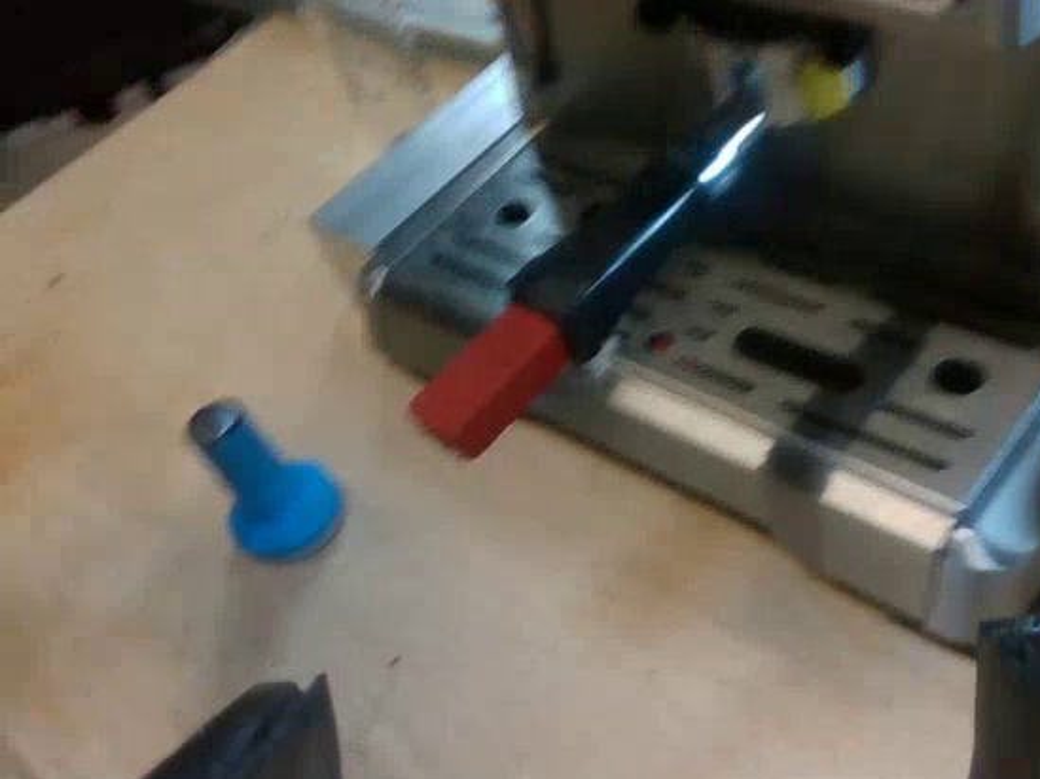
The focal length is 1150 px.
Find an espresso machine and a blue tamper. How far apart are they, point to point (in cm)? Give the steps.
Espresso machine: at (912, 173), depth: about 44.3 cm
Blue tamper: at (273, 495), depth: about 48.7 cm
Gap across the image: about 28.5 cm
Depth gap = 48.7 - 44.3 = 4.4 cm
Straight-line distance = sqrt(gap across the image^2 + depth gap^2) = sqrt(28.5^2 + 4.4^2) = 28.8 cm
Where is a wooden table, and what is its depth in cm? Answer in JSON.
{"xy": [569, 662], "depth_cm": 44.1}
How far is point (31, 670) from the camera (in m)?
0.496
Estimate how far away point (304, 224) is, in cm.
66.2
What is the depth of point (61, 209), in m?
0.726
